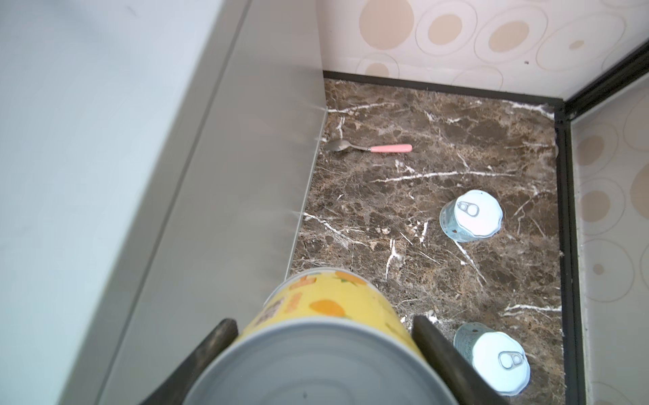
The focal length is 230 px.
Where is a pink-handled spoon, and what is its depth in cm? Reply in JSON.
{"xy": [339, 145], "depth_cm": 48.7}
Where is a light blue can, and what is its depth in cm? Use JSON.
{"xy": [470, 215], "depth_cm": 37.5}
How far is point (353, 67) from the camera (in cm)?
55.4
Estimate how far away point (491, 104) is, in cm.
48.9
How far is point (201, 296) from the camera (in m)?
0.173
